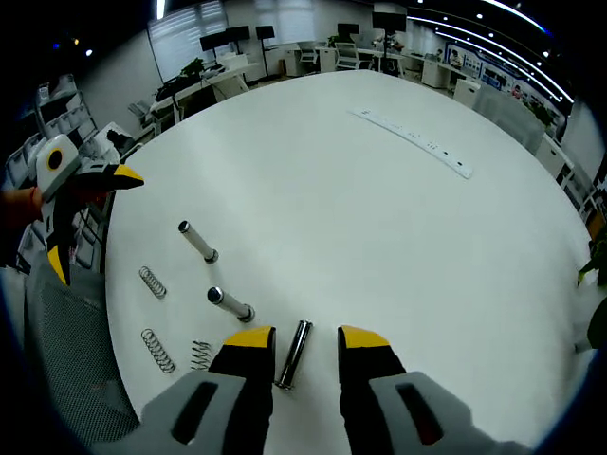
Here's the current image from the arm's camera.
Please report the distance between the lens and the surface at (x=170, y=156). Answer in centimeters.
About 36 centimeters.
Please report the distance between the lens and the surface at (x=312, y=301). Answer in centimeters.
About 17 centimeters.
Please report the distance between the lens and the surface at (x=359, y=344). Answer in centimeters.
About 8 centimeters.
